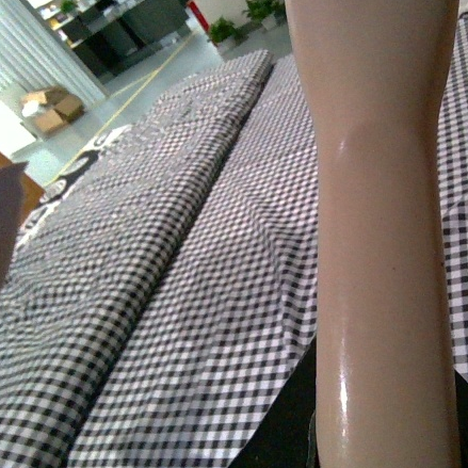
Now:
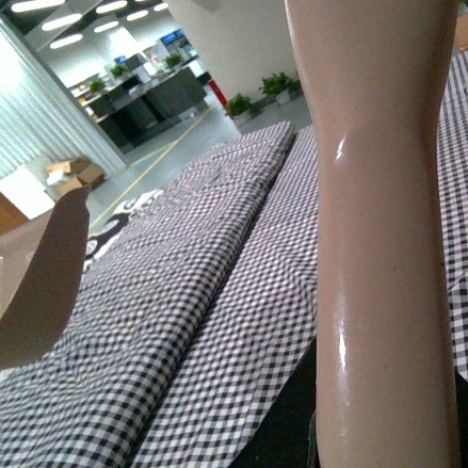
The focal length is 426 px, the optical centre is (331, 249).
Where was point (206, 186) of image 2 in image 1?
[175, 122]
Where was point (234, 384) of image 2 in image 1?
[191, 338]
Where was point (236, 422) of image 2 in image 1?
[191, 379]
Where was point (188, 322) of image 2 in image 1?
[148, 272]
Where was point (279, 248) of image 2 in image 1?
[247, 193]
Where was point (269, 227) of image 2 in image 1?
[238, 169]
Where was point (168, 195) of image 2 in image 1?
[136, 132]
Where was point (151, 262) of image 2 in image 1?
[114, 206]
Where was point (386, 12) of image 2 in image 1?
moved
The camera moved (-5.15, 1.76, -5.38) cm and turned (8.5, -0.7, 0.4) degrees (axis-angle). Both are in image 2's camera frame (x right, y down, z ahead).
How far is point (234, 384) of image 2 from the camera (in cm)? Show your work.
Same point in image 1: (191, 338)
Lens distortion: small
With the camera's turn undone = (191, 338) rotated by (-8.5, 0.7, -0.4) degrees = (192, 407)
Parallax in x = 192 - 234 = -42 px
Pixels from centre = 192 - 331 = -139 px
Depth = (focal length * move right - pixels from centre * move ahead) / parallax = (426 * (-5.15) - (-139) * (-5.38)) / (-42) = (-2193.9 - 747.82) / (-42) = -2941.72 / (-42) = 70.0 cm
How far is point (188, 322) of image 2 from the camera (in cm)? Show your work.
Same point in image 1: (148, 272)
Lens distortion: small
With the camera's turn undone = (148, 272) rotated by (-8.5, 0.7, -0.4) degrees = (151, 337)
Parallax in x = 151 - 188 = -37 px
Pixels from centre = 151 - 331 = -180 px
Depth = (focal length * move right - pixels from centre * move ahead) / parallax = (426 * (-5.15) - (-180) * (-5.38)) / (-37) = (-2193.9 - 968.4) / (-37) = -3162.3 / (-37) = 85.5 cm
